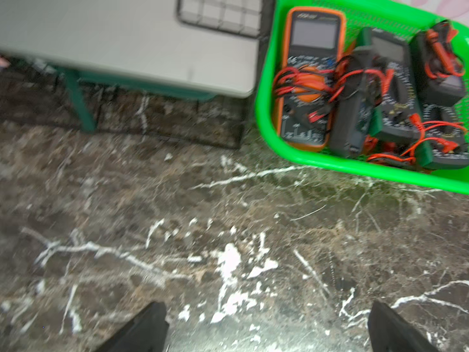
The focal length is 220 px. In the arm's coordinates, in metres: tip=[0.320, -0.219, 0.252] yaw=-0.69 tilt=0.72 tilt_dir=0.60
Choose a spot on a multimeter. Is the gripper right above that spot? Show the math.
Multimeter: at (392, 127)
Where the gripper would land: (229, 264)
Offset right in the picture: about 0.204 m
Offset up in the picture: about 0.169 m
Picture right, in the arm's axes = (cos(yaw), sin(yaw)) = (cos(-0.69), sin(-0.69)) = (0.771, -0.637)
Picture up, in the arm's axes = (-sin(yaw), cos(yaw)) = (0.637, 0.771)
Move = offset right * picture right + offset up * picture up = 0.204 * (0.771, -0.637) + 0.169 * (0.637, 0.771) = (0.265, 0.000) m
New position = tip + move = (0.320, -0.219) + (0.265, 0.000) = (0.585, -0.219) m
Distance to move = sqrt(0.265^2 + 0.000^2) = 0.265 m
Lined up (within 0.02 m)? 0.265 >= 0.02, so no
